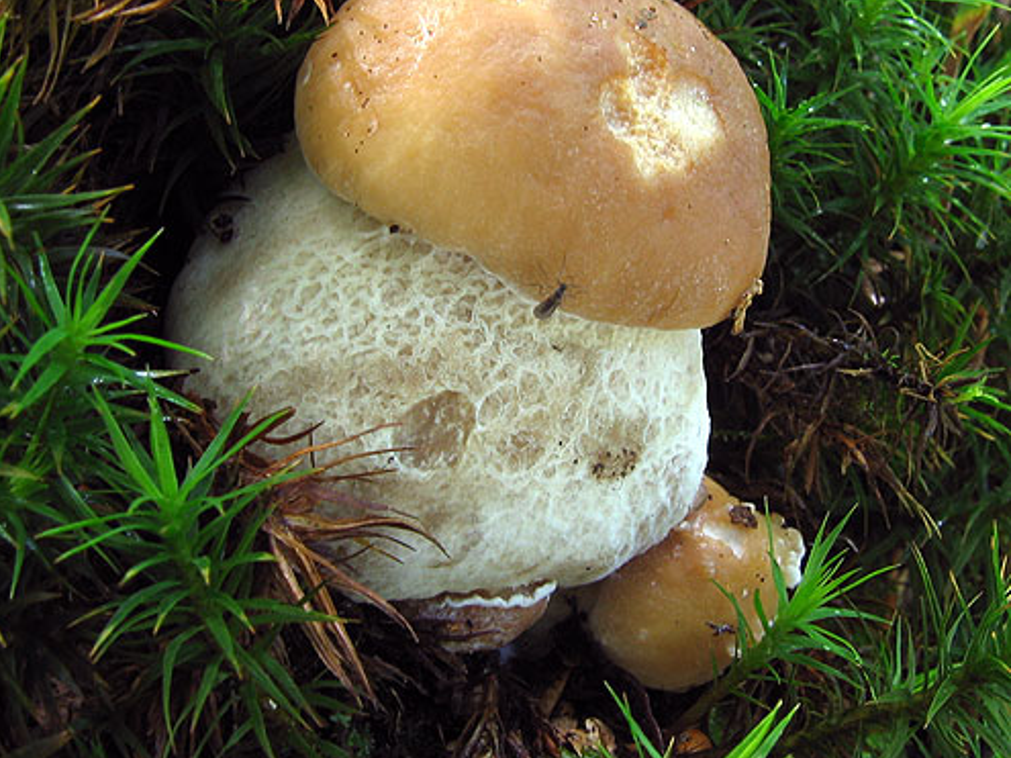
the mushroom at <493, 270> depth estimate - 16.4 cm.
